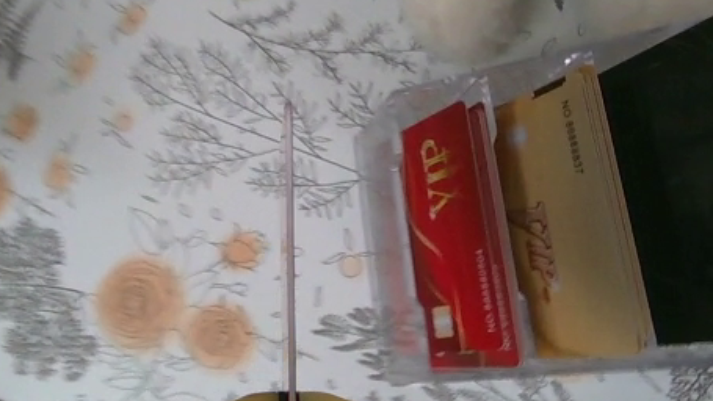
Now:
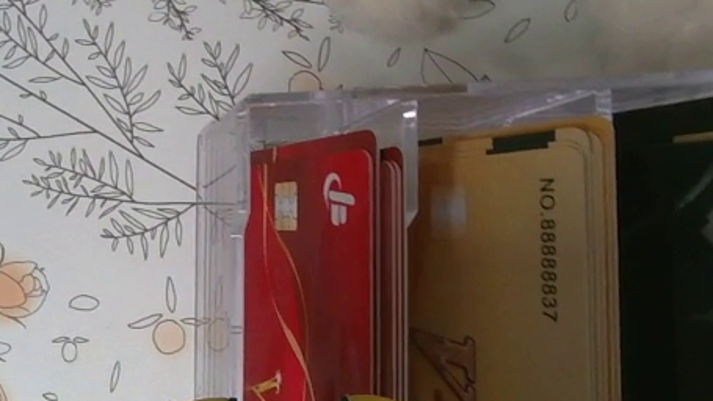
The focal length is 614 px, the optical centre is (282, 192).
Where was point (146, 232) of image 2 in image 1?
[328, 203]
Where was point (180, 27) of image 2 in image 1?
[334, 77]
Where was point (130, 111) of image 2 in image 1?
[309, 131]
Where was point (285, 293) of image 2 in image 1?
[427, 205]
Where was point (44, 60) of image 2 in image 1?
[252, 109]
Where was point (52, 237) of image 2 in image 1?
[268, 214]
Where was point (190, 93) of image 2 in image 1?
[345, 114]
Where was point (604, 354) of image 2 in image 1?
[611, 182]
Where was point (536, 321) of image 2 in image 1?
[573, 177]
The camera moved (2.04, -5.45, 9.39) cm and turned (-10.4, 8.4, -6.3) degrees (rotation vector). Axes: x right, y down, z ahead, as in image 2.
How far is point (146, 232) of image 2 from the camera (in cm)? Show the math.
Same point in image 1: (328, 203)
Lens distortion: small
Corrected for the turn = (328, 203) rotated by (10.4, -8.4, 6.3) degrees = (242, 91)
Shift in y = 91 - 232 = -141 px
Pixels from centre = 91 - 192 = -101 px
Depth = (focal length * move down - pixels from centre * move ahead) / shift = (614 * (-5.45) - (-101) * 9.39) / (-141) = (-3346.3 - (-948.39)) / (-141) = -2397.91 / (-141) = 17.0 cm
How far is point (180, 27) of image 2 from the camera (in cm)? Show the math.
Same point in image 1: (334, 77)
Lens distortion: small
Corrected for the turn = (334, 77) rotated by (10.4, -8.4, 6.3) degrees = (263, -41)
Shift in x = 263 - 180 = 83 px
Pixels from centre = 263 - 282 = -19 px
Depth = (focal length * move right - pixels from centre * move ahead) / shift = (614 * 2.04 - (-19) * 9.39) / 83 = (1252.56 - (-178.41)) / 83 = 1430.97 / 83 = 17.2 cm
